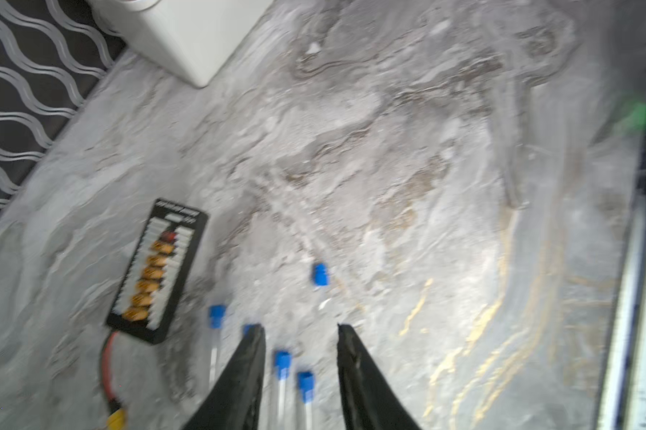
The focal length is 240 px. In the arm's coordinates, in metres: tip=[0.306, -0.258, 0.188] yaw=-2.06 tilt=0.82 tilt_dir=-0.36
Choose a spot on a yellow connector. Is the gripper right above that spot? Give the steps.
Yellow connector: pixel (114, 417)
Spot straight below the gripper: (326, 311)
Error right in the image ≈ -0.218 m
Error up in the image ≈ -0.093 m
Image right, in the arm's axes = (cos(yaw), sin(yaw)) = (cos(-2.06), sin(-2.06)) = (-0.470, -0.883)
Image up, in the arm's axes = (-sin(yaw), cos(yaw)) = (0.883, -0.470)
Move = error right · image right + error up · image up = -0.218 · (-0.470, -0.883) + (-0.093) · (0.883, -0.470) = (0.020, 0.236) m
Target = tip + move = (0.306, -0.258) + (0.020, 0.236) = (0.326, -0.022) m
Distance to move = √(0.020² + 0.236²) = 0.237 m
Lined up (within 0.02 m)? 0.237 ≥ 0.02, so no
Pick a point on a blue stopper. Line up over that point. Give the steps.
Blue stopper: pixel (306, 378)
Spot straight below the gripper: (326, 311)
Error right in the image ≈ -0.021 m
Error up in the image ≈ -0.056 m
Image right, in the arm's axes = (cos(yaw), sin(yaw)) = (cos(-2.06), sin(-2.06)) = (-0.470, -0.883)
Image up, in the arm's axes = (-sin(yaw), cos(yaw)) = (0.883, -0.470)
Move = error right · image right + error up · image up = -0.021 · (-0.470, -0.883) + (-0.056) · (0.883, -0.470) = (-0.040, 0.045) m
Target = tip + move = (0.306, -0.258) + (-0.040, 0.045) = (0.266, -0.213) m
Distance to move = √((-0.040)² + 0.045²) = 0.060 m
Lined up before the move (within 0.02 m)? 0.060 ≥ 0.02, so no
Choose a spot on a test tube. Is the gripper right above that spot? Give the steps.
Test tube: pixel (216, 311)
Spot straight below the gripper: (326, 311)
Error right in the image ≈ -0.119 m
Error up in the image ≈ 0.001 m
Image right, in the arm's axes = (cos(yaw), sin(yaw)) = (cos(-2.06), sin(-2.06)) = (-0.470, -0.883)
Image up, in the arm's axes = (-sin(yaw), cos(yaw)) = (0.883, -0.470)
Move = error right · image right + error up · image up = -0.119 · (-0.470, -0.883) + 0.001 · (0.883, -0.470) = (0.057, 0.105) m
Target = tip + move = (0.306, -0.258) + (0.057, 0.105) = (0.363, -0.153) m
Distance to move = √(0.057² + 0.105²) = 0.119 m
Lined up (within 0.02 m)? 0.119 ≥ 0.02, so no
